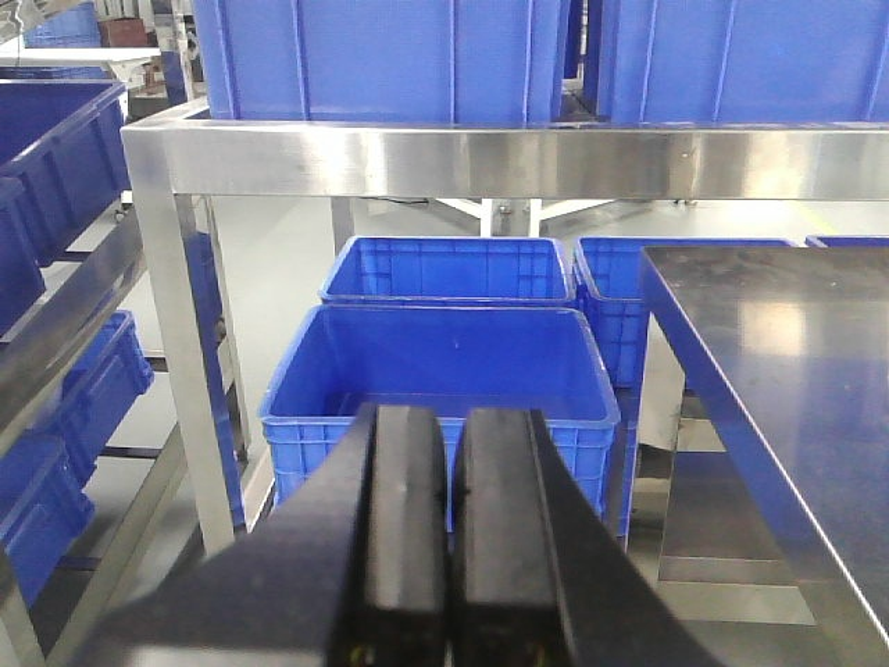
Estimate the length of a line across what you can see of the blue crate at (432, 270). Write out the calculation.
Actual size ≈ 39.1 cm
Edges: (332, 270), (569, 272)
Apparent size = √((569 - 332)² + (272 - 270)²) = 237 px
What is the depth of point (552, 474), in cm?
9.3
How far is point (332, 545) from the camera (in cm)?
7.5
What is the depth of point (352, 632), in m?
0.071
